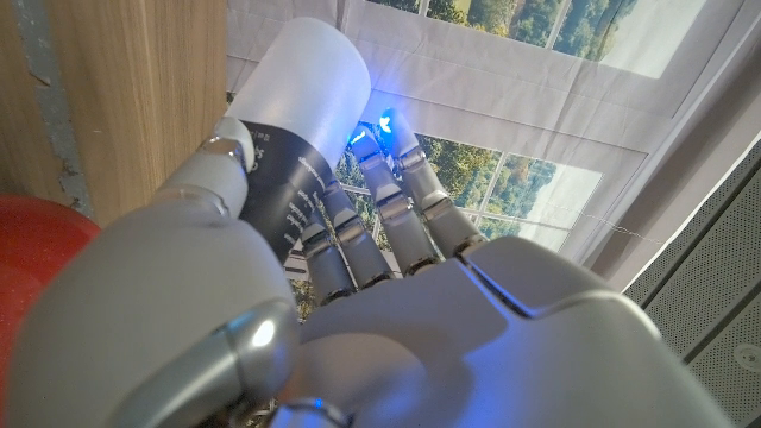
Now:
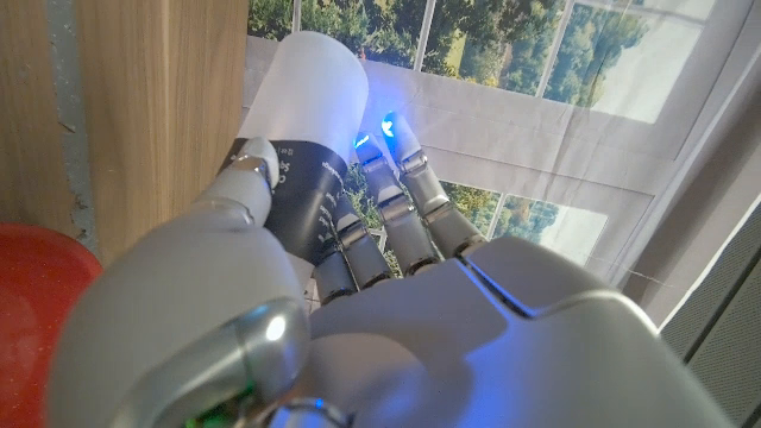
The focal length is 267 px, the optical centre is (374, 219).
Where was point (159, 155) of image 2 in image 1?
[146, 112]
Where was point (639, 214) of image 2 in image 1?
[631, 172]
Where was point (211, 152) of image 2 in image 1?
[198, 109]
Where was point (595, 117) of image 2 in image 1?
[602, 71]
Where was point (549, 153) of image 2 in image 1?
[553, 110]
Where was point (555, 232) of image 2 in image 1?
[551, 190]
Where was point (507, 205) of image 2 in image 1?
[507, 164]
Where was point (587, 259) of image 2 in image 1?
[578, 216]
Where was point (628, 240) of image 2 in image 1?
[617, 197]
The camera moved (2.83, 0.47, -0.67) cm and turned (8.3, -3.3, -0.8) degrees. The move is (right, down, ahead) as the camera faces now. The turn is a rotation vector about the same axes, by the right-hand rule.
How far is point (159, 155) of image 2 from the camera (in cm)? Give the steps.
Same point in image 1: (146, 112)
Lens distortion: small, but non-square pixels can throw off triangulation
Depth ~ 29.6 cm
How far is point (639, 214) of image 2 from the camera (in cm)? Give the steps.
Same point in image 1: (631, 172)
Lens distortion: small
Corrected for the turn = (631, 172) rotated by (-8.3, 3.3, 0.8) degrees = (659, 213)
Disparity in x = 659 - 639 = 20 px
Pixels from centre = 659 - 374 = 285 px
Depth = (focal length * move right - pixels from centre * move ahead) / disparity = (267 * 2.83 - 285 * (-0.67)) / 20 = (755.61 - (-190.95)) / 20 = 946.56 / 20 = 47.3 cm
